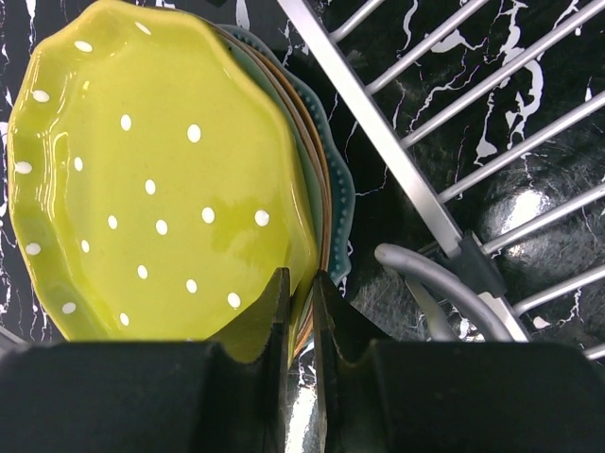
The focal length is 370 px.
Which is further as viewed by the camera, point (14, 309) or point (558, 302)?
point (14, 309)

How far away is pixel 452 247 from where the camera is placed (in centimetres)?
11.0

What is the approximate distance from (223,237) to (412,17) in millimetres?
131

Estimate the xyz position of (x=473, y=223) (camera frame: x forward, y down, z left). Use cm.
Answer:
(17.0, -0.3, -7.7)

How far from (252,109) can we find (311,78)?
0.060m

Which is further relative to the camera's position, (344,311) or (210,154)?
(210,154)

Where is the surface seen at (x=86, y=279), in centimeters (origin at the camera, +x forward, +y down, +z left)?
(22.8, 3.1, 13.7)

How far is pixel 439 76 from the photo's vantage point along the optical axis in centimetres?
16.4

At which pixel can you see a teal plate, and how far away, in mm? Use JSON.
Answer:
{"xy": [340, 209], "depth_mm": 166}

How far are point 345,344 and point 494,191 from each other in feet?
0.407

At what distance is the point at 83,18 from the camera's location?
0.159m

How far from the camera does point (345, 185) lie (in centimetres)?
16.6

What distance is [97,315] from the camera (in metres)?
0.229

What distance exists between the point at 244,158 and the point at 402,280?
100mm

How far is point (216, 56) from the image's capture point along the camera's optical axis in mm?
136

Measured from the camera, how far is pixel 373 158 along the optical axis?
183mm

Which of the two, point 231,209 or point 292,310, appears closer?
point 292,310

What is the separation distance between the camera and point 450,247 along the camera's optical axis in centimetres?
11.1
